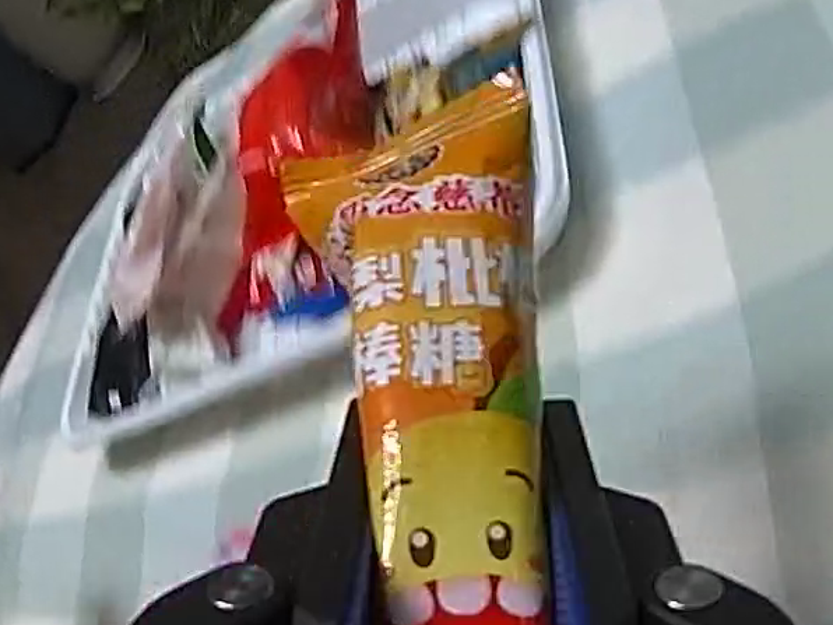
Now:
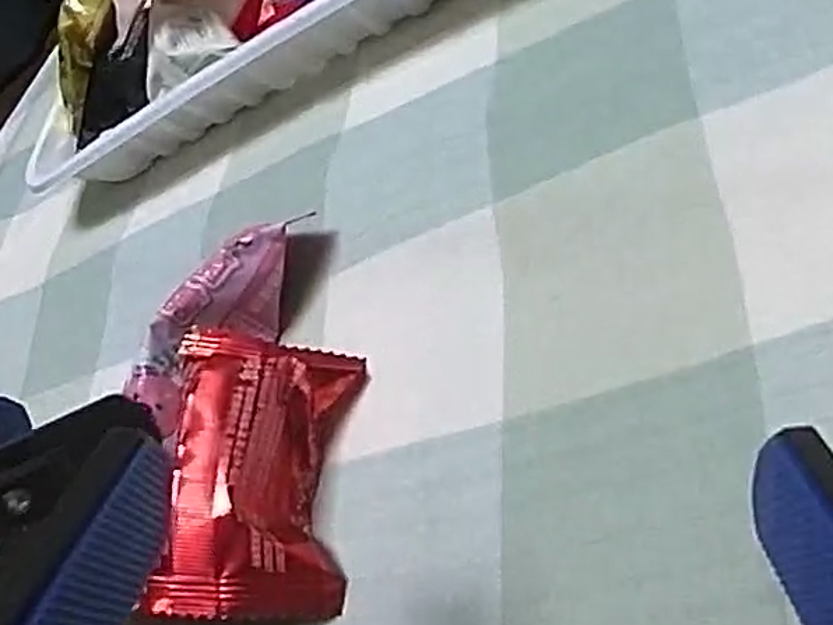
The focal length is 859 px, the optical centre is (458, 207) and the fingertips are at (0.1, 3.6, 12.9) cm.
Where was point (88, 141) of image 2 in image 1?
[107, 410]
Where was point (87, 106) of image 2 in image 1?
[108, 368]
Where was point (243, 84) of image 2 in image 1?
[235, 392]
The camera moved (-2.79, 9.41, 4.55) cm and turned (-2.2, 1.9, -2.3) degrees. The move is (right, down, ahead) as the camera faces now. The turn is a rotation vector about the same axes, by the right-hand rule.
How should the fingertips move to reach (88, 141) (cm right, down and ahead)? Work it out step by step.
In image 1: (107, 410)
Lens distortion: too large to triangulate
Depth by eye ≈ 32.4 cm
Right of the camera ≈ -15.0 cm
Down from the camera ≈ -2.6 cm
From the fingertips = (right, down, depth) - fingertips = (-15.0, -2.6, 32.4) - (0.1, 3.6, 12.9) = (-15.1, -6.2, 19.5) cm
If I closed now, would that point be between the fingertips? no
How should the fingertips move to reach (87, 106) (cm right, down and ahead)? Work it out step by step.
In image 1: (108, 368)
Lens distortion: too large to triangulate
Depth by eye ≈ 32.7 cm
Right of the camera ≈ -15.2 cm
Down from the camera ≈ -4.1 cm
From the fingertips = (right, down, depth) - fingertips = (-15.2, -4.1, 32.7) - (0.1, 3.6, 12.9) = (-15.3, -7.7, 19.8) cm
If I closed now, would that point be between the fingertips? no
